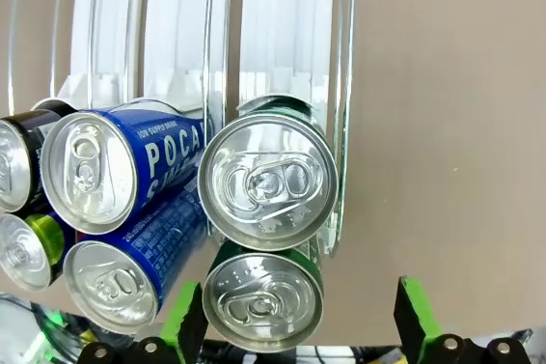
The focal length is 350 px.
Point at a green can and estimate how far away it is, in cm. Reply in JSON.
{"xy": [262, 295], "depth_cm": 13.6}
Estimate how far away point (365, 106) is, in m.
0.26
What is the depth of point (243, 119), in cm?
12.1
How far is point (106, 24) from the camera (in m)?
0.23
